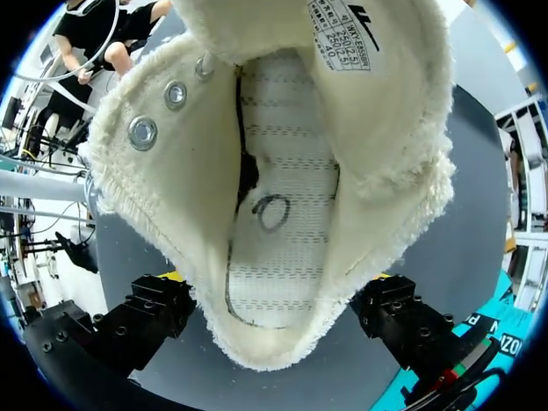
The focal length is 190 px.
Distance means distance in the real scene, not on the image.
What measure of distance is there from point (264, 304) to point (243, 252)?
1.59 inches

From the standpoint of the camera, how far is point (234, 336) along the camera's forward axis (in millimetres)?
92

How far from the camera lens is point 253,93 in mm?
125

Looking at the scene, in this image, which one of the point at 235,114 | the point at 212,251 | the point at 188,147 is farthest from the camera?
the point at 235,114

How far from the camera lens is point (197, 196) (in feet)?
0.257

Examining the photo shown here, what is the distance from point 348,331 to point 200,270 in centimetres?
13.7

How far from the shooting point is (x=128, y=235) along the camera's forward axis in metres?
0.129

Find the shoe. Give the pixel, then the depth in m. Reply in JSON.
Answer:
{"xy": [283, 205], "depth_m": 0.123}

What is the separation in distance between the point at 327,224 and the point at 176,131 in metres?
0.104

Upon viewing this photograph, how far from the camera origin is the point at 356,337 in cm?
12.6

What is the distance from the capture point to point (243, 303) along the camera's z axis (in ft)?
0.384

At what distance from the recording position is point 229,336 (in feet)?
0.276

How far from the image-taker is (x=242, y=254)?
4.72 inches

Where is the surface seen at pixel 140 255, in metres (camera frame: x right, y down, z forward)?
(-0.118, 0.045, 0.128)

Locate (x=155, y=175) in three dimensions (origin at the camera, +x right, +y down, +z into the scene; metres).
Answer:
(-0.041, -0.010, 0.054)

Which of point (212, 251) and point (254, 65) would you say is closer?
point (212, 251)

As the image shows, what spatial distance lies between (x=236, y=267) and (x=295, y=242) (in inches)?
1.68

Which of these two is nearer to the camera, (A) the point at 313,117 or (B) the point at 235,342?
(B) the point at 235,342
